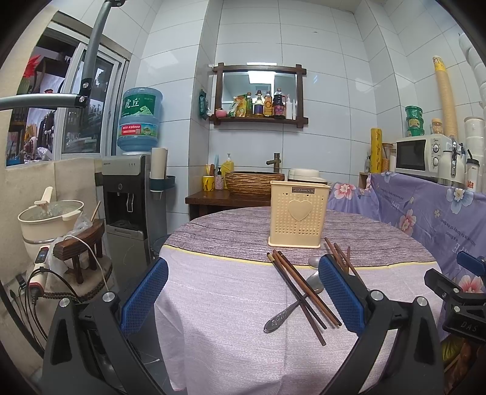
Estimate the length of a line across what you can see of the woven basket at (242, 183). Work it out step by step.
True span ≈ 14.0 cm
Edges: (254, 196), (255, 171)
Span in pixels = √((255 - 254)² + (196 - 171)²) = 25 px
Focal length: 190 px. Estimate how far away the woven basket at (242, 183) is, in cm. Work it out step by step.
Distance from the camera = focal length × true span / span in pixels = 190 × 14.0 / 25 = 106.4 cm
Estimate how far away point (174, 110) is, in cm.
102.3
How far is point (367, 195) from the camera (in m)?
0.958
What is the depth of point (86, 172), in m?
0.749
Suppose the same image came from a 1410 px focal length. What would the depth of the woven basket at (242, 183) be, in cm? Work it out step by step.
Distance from the camera = focal length × true span / span in pixels = 1410 × 14.0 / 25 = 789.6 cm
